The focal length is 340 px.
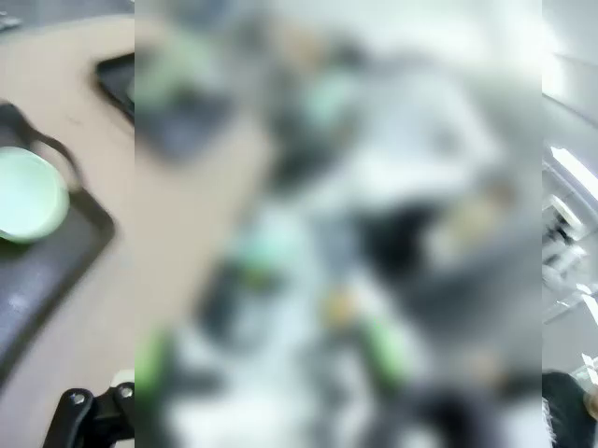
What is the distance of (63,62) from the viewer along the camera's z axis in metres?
0.460

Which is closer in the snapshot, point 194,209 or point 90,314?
point 90,314

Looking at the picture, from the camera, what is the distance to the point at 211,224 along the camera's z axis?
61.0cm

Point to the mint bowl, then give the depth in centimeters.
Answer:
(29, 196), 29.0 centimeters

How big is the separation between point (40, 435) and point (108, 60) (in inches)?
25.95

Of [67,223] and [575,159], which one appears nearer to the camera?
[67,223]

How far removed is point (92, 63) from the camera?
20.51 inches

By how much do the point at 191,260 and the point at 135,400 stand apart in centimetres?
45.7

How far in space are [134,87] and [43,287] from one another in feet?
1.511

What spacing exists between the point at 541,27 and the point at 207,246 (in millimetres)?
2878

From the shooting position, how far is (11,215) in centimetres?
26.3

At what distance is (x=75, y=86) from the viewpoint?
18.38 inches

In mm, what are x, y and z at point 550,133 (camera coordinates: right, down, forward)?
(2615, -986, 2618)

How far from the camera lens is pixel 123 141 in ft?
1.696

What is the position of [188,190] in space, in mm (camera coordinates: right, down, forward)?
(-191, -74, 600)

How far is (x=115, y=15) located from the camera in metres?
0.644

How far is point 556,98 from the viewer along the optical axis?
85.70 inches

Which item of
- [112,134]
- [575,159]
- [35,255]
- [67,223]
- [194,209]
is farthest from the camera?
[575,159]
